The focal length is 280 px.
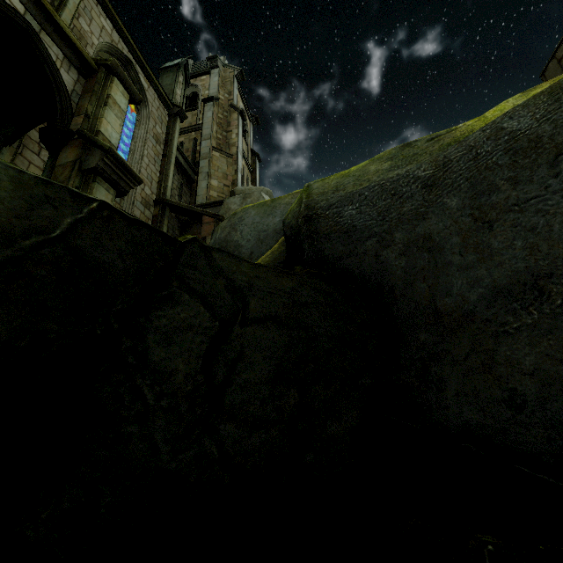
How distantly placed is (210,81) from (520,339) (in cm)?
2577

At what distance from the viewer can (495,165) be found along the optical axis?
2.86 metres

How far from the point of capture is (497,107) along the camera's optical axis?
317 cm

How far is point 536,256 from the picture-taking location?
2549 millimetres

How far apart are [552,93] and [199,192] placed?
16.2 meters

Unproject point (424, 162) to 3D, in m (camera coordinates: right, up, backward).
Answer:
(1.66, 1.39, -3.28)

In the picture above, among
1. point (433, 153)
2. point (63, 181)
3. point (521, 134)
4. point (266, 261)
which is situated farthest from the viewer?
point (63, 181)

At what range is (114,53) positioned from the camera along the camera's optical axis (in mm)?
12133

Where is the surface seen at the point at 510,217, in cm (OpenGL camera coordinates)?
(221, 61, -271)

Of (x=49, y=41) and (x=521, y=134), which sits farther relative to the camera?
(x=49, y=41)

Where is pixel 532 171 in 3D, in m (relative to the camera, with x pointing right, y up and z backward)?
(2.39, 1.05, -2.68)

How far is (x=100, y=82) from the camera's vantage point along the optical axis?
627 centimetres

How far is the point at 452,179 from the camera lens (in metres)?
3.06

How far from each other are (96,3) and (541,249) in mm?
16696

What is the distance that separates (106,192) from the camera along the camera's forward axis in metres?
5.42

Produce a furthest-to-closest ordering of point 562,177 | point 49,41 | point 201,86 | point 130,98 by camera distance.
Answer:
1. point 201,86
2. point 130,98
3. point 49,41
4. point 562,177

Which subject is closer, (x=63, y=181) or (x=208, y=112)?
(x=63, y=181)

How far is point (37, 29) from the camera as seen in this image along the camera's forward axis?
5414 millimetres

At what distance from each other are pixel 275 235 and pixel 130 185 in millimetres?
3147

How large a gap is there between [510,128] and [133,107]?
1617cm

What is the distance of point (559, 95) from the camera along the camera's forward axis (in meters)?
2.71

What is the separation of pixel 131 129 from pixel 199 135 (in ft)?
21.7

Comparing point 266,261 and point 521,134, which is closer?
point 521,134
